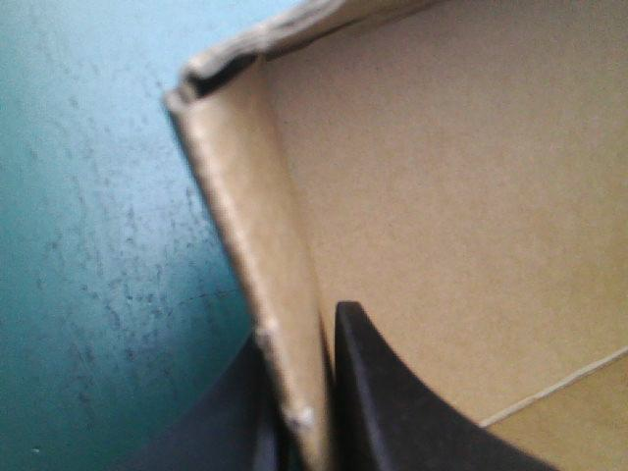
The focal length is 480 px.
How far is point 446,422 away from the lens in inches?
2.70

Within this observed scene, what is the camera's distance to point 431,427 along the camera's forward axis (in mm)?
67

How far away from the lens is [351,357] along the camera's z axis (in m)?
0.089

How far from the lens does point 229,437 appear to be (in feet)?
0.216

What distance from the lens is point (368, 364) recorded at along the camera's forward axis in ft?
0.284

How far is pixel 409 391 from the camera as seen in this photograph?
7.8 cm

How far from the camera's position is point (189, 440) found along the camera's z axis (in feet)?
0.215

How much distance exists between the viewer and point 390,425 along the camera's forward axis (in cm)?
6.8

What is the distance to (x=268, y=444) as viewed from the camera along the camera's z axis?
0.211 ft
